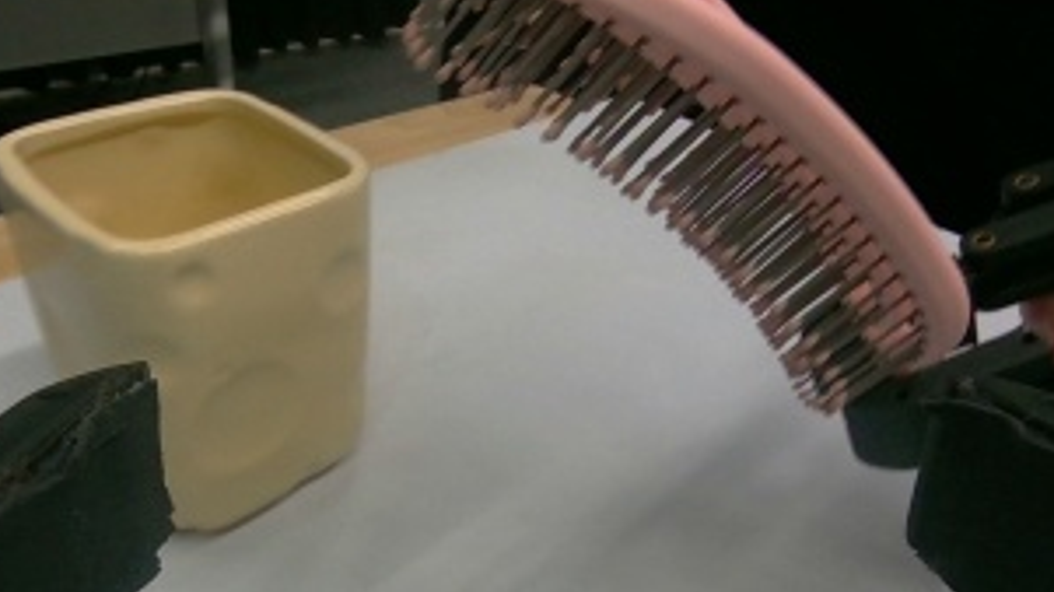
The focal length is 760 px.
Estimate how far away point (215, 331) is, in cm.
19.3
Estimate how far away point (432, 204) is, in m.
0.435
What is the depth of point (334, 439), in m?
0.259
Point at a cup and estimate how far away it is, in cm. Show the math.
Position in the image: (183, 201)
Endpoints: (154, 99), (284, 492)
Span in pixels = √((284 - 154)² + (492 - 99)²) = 414 px
Real span ≈ 13.0 cm
Depth = focal length × real span / span in pixels = 760 × 13.0 / 414 = 23.9 cm
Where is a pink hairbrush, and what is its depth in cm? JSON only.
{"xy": [838, 239], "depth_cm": 13.2}
